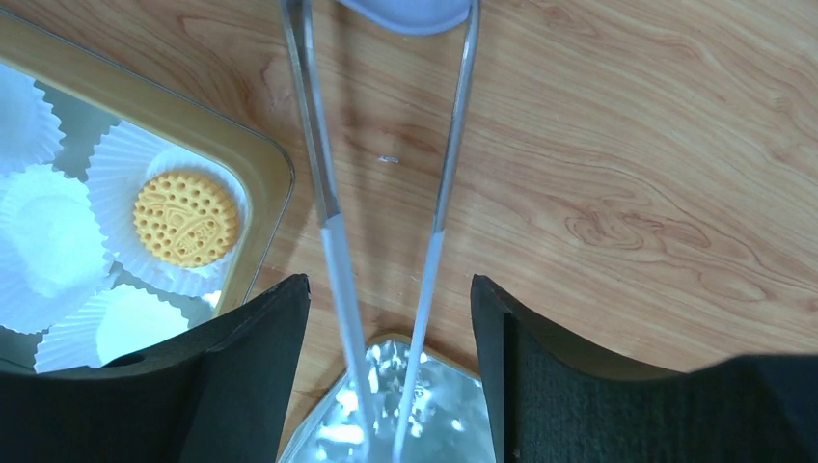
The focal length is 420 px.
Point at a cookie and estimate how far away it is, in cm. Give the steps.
Pixel: (185, 217)
Edge pixels: (134, 219), (237, 219)
Size in pixels = 237 - 134 = 103 px
Real size: about 4.9 cm
Depth = focal length * real size / size in pixels = 420 * 4.9 / 103 = 20.0 cm
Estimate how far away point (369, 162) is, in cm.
20.7
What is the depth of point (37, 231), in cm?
20.0
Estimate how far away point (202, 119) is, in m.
0.180
